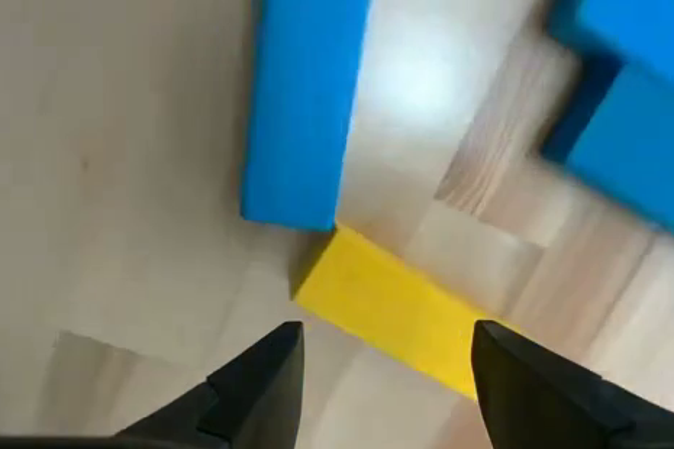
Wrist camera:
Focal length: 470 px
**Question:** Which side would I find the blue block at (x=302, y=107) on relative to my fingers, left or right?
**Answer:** Going by the photo, left.

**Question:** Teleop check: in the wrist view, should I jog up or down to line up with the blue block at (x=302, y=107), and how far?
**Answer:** Offset is 2.0 in up.

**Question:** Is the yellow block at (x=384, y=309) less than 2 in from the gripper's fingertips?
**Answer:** yep

